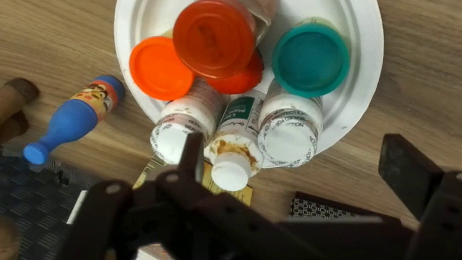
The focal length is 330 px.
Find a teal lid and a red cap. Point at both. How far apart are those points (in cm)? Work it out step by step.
Teal lid: at (310, 60), depth ~ 22.0 cm
Red cap: at (163, 78), depth ~ 25.3 cm
Difference in the image plane ~ 10.5 cm
Depth difference = 25.3 - 22.0 = 3.3 cm
Straight-line distance = sqrt(difference in the image plane**2 + depth difference**2) = sqrt(10.5**2 + 3.3**2) = 11.0 cm
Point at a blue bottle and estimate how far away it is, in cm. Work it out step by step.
Pixel: (81, 112)
Edges: (61, 105), (84, 135)
Size in the image = sqrt((84 - 61)**2 + (135 - 105)**2) = 38 px
Physical size ~ 3.2 cm
Depth = focal length * physical size / size in the image = 330 * 3.2 / 38 = 27.8 cm
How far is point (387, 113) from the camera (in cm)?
28.5
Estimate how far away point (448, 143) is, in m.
0.287
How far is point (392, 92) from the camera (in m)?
0.276
